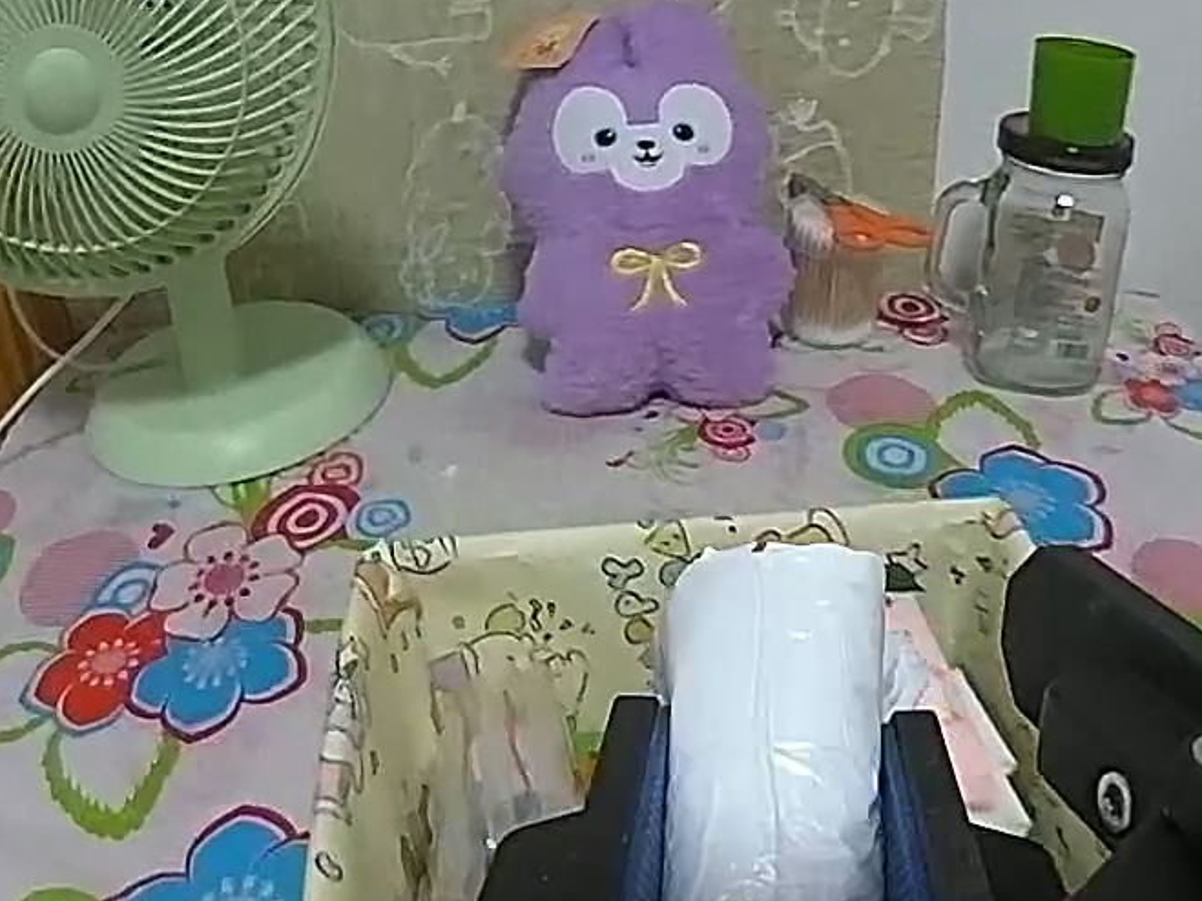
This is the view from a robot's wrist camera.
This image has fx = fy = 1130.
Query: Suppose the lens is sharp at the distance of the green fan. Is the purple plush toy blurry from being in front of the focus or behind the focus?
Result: behind the focus
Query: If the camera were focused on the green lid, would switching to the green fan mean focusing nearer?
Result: yes
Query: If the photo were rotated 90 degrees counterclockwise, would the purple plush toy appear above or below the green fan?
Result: above
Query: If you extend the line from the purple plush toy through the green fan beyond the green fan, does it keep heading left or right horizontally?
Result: left
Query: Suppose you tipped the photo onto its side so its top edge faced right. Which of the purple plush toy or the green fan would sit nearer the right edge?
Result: the green fan
